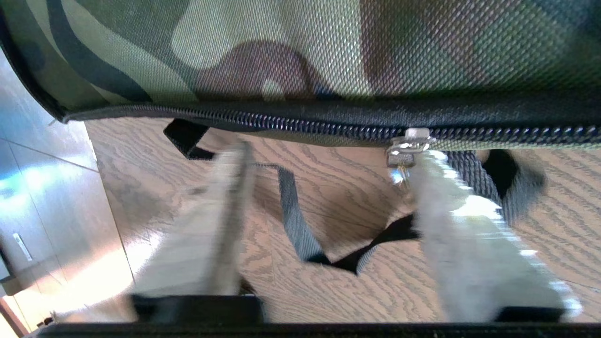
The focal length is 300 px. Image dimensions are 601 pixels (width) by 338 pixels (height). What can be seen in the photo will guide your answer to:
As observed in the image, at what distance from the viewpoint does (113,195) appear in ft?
1.968

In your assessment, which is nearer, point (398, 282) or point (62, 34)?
point (62, 34)

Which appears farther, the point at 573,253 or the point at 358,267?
the point at 358,267

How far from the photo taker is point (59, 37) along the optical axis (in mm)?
141

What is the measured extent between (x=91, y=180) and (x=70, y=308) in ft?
2.939

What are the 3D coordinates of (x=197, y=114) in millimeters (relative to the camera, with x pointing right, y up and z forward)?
(-42, 22, 120)

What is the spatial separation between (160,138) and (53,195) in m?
0.638

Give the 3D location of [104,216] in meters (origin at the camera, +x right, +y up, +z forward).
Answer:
(-0.444, -0.103, 0.669)

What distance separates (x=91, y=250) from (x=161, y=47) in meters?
0.896

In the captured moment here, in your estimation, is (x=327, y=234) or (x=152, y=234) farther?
(x=152, y=234)

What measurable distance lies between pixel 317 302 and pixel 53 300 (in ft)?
5.055

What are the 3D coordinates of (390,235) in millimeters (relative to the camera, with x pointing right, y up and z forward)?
(77, -58, 267)

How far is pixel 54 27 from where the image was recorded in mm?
140

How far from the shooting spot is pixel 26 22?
0.152m

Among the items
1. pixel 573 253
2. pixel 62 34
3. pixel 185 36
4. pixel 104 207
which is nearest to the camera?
pixel 185 36

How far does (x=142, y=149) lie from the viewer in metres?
0.473

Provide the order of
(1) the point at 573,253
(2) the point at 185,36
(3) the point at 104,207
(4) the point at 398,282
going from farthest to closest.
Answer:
(3) the point at 104,207 → (4) the point at 398,282 → (1) the point at 573,253 → (2) the point at 185,36

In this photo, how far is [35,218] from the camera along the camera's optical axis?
40.52 inches

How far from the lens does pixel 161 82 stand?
0.411 feet

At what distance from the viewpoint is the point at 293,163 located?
0.308 m

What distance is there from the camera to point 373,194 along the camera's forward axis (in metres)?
0.266

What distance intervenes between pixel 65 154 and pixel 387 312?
74.5 cm

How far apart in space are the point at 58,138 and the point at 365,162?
728 mm
